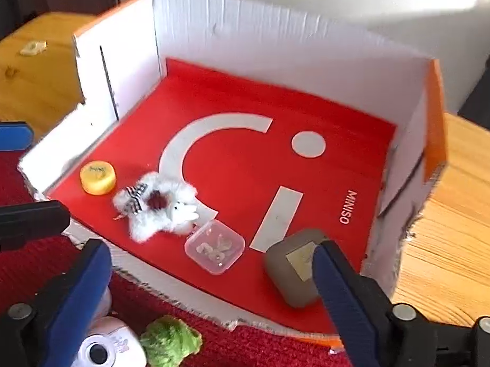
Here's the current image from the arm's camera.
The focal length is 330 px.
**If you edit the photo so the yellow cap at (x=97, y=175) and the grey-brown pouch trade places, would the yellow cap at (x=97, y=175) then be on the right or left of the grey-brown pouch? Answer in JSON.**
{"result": "right"}

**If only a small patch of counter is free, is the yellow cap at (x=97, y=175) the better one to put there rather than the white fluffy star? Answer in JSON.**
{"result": "yes"}

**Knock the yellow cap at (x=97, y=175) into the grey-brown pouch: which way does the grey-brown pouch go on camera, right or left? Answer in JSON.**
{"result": "right"}

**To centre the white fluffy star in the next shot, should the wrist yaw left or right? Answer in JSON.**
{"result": "left"}

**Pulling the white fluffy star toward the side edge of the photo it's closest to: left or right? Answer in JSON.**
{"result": "left"}

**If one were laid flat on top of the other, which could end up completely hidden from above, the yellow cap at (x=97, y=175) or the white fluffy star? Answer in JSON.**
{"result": "the yellow cap"}

